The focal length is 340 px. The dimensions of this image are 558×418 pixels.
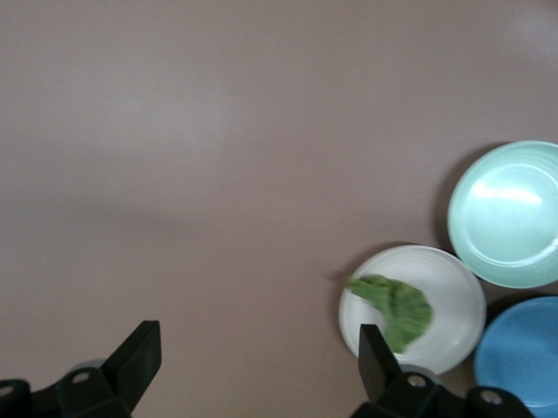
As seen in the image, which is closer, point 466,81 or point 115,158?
point 466,81

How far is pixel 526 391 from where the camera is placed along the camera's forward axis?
1.626 ft

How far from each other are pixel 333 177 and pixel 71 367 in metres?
0.513

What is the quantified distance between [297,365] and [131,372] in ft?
1.447

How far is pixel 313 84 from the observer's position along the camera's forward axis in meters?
0.462

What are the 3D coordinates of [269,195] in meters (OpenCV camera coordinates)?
(-0.017, -0.025, 0.486)

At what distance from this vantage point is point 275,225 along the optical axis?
0.492 m

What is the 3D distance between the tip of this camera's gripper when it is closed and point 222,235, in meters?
0.343

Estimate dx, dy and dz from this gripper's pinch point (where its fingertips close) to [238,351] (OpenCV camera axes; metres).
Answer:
(-0.057, 0.152, 0.357)

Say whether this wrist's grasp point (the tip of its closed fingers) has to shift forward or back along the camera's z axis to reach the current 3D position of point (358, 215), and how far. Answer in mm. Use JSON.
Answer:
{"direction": "forward", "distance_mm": 318}

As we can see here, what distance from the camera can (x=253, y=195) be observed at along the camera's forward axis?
1.598 ft

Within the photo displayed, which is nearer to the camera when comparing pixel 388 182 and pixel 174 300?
pixel 388 182

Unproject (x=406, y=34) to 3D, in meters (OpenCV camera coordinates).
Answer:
(0.166, -0.238, 0.446)

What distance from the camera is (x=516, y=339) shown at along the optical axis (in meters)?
0.486

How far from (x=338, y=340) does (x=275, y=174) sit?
26.8cm

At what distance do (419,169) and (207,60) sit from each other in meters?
0.330

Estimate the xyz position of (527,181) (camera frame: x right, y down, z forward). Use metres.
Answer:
(0.333, -0.042, 0.454)

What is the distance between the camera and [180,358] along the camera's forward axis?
1.731ft

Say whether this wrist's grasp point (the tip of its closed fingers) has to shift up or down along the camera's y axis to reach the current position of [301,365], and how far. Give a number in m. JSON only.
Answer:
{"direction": "down", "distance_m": 0.173}

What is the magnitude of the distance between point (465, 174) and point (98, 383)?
1.523 feet

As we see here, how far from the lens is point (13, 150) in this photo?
497 millimetres

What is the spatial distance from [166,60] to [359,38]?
0.266m

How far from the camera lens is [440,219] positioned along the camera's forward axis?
477 millimetres

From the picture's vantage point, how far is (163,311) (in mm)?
519

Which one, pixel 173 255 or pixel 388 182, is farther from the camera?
pixel 173 255
